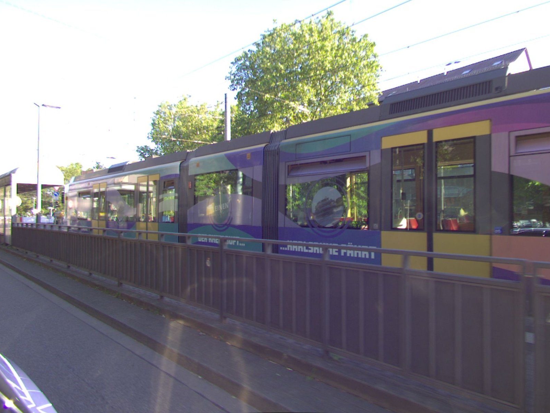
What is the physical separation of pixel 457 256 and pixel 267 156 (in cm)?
408

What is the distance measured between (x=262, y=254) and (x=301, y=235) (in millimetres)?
1290

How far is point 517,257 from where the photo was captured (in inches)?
158

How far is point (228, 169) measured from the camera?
810cm

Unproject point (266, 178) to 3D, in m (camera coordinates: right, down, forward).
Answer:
(-0.16, -0.57, 7.12)

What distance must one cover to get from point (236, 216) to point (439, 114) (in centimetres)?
469

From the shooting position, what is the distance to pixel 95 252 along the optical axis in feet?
21.4

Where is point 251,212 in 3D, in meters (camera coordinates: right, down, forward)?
(-0.51, 0.12, 7.47)

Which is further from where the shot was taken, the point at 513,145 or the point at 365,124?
the point at 365,124

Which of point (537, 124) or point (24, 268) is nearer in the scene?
point (537, 124)

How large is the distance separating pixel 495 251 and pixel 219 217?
5.76m

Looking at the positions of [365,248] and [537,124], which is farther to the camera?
[365,248]

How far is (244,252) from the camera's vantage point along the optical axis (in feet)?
24.9

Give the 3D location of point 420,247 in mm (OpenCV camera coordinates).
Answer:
(2097, 579, 4852)

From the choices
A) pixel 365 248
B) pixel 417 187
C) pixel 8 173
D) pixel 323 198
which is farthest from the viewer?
pixel 8 173

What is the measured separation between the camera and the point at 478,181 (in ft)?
14.3

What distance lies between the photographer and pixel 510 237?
13.4 ft

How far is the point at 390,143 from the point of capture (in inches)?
206

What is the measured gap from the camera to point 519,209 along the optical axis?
13.7ft

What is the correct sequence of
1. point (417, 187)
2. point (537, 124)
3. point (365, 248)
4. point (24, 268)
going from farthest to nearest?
point (24, 268) > point (365, 248) > point (417, 187) > point (537, 124)

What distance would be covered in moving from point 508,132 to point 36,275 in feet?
30.0

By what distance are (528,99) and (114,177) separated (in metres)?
12.6

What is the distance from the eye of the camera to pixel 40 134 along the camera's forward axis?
10.6 meters
